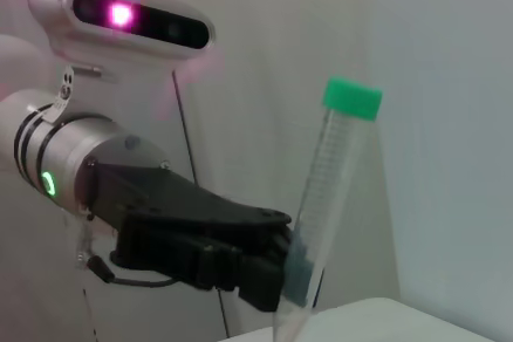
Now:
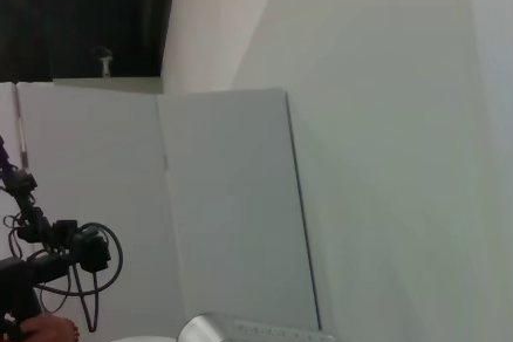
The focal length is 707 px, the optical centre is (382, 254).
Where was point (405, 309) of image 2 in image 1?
[266, 71]
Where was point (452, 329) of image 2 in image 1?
[312, 88]
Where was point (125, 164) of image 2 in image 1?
out of view
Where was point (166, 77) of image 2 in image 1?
out of view
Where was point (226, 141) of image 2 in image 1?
out of view
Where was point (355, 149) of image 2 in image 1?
out of view
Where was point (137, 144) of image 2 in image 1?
out of view
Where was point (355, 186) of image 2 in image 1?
out of view
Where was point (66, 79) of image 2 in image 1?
out of view
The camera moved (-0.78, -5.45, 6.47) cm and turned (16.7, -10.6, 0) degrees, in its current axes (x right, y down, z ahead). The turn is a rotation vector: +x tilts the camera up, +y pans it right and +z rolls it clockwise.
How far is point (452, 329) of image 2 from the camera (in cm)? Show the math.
Match in image 1: (312, 88)
Lens distortion: small
With the camera's turn undone = (312, 88) rotated by (-16.7, 10.6, 0) degrees = (444, 298)
Disparity in y = 298 - 329 = -31 px
Pixels from centre = 298 - 254 = 44 px
Depth = (focal length * move down - pixels from centre * move ahead) / disparity = (707 * (-5.45) - 44 * 6.47) / (-31) = (-3853.15 - 284.68) / (-31) = -4137.83 / (-31) = 133.5 cm
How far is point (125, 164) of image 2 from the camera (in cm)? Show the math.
Match in image 1: out of view, so can't triangulate
Depth: about 198.2 cm
